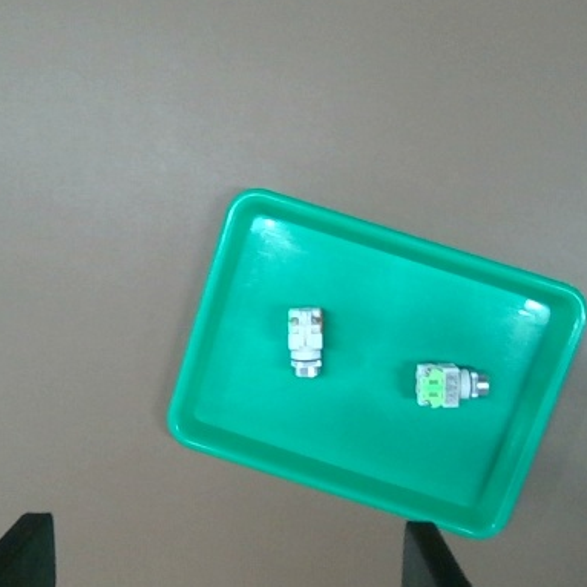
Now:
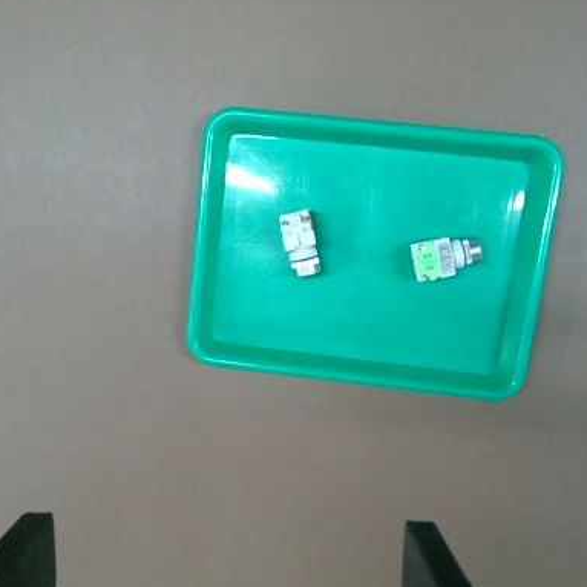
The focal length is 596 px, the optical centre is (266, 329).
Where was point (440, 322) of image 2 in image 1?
[432, 447]
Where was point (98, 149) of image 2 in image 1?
[112, 199]
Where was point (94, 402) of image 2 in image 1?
[54, 458]
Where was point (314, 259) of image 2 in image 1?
[317, 362]
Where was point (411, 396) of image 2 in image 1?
[387, 515]
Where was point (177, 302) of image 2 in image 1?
[163, 373]
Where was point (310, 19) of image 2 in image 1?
[359, 114]
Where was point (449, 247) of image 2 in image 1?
[457, 378]
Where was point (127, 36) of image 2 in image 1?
[166, 89]
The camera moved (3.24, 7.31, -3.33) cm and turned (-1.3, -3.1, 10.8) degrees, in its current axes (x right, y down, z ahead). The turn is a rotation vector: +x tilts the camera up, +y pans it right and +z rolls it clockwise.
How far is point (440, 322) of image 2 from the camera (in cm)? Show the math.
Match in image 1: (432, 447)
Lens distortion: small
Corrected for the turn = (432, 447) rotated by (1.3, 3.1, -10.8) degrees = (485, 398)
Disparity in y = 398 - 322 = 76 px
Pixels from centre = 398 - 329 = 69 px
Depth = (focal length * move down - pixels from centre * move ahead) / disparity = (596 * 7.31 - 69 * (-3.33)) / 76 = (4356.76 - (-229.77)) / 76 = 4586.53 / 76 = 60.3 cm
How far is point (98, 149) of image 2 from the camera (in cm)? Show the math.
Match in image 1: (112, 199)
Lens distortion: small
Corrected for the turn = (112, 199) rotated by (1.3, 3.1, -10.8) degrees = (123, 215)
Disparity in y = 215 - 149 = 66 px
Pixels from centre = 215 - 329 = -114 px
Depth = (focal length * move down - pixels from centre * move ahead) / disparity = (596 * 7.31 - (-114) * (-3.33)) / 66 = (4356.76 - 379.62) / 66 = 3977.14 / 66 = 60.3 cm
